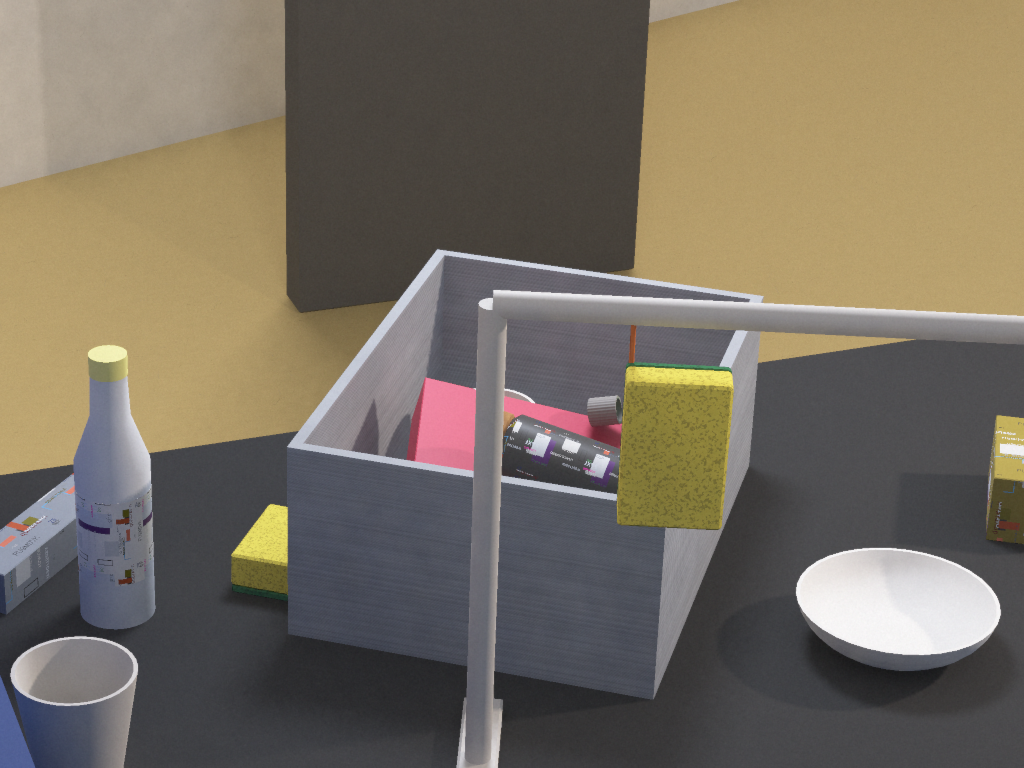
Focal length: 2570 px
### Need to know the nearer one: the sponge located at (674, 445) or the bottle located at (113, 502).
The sponge, by the look of it.

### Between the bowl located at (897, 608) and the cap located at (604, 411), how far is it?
It comes to 0.29 m.

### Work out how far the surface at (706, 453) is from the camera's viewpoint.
Its depth is about 1.74 m.

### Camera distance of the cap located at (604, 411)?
Its depth is about 2.15 m.

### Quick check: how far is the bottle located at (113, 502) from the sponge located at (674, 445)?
0.50 m or so.

